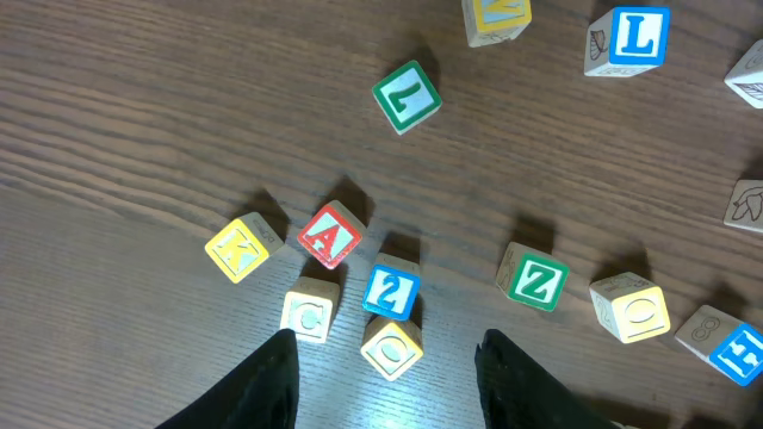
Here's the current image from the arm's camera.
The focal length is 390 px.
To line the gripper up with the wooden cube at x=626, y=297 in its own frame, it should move 14.4 cm to the right and 7.2 cm down.
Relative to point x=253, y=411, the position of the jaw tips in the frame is higher.
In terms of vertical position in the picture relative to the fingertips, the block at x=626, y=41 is further up.
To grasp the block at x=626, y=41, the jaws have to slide right.
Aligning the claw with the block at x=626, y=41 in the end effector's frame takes 13.2 cm to the right and 6.6 cm up.
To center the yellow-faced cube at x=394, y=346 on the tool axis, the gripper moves 0.7 cm to the right and 10.5 cm down.
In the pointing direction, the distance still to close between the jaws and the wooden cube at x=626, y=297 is 11.3 cm.
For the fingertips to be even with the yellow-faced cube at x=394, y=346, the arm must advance 10.8 cm.
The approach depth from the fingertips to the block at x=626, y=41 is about 15.8 cm.
